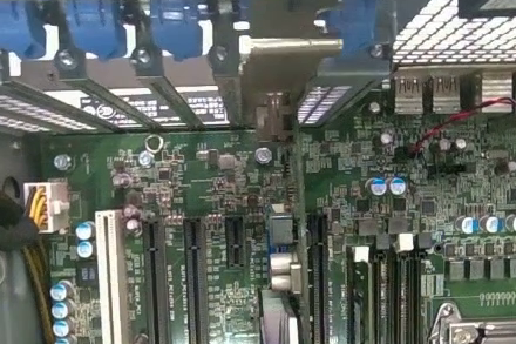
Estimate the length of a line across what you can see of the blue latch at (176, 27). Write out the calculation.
Real span ~ 1.1 cm
Edge pixels: (152, 29), (200, 27)
Apparent span = sqrt((200 - 152)**2 + (29 - 27)**2) = 48 px
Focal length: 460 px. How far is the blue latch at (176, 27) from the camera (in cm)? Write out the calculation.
Distance from the camera = focal length * real span / apparent span = 460 * 1.1 / 48 = 10.5 cm
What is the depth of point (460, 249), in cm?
23.5
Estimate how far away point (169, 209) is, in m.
0.231
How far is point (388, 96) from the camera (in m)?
0.222
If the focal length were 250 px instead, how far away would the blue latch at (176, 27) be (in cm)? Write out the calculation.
Distance from the camera = focal length * real span / apparent span = 250 * 1.1 / 48 = 5.7 cm
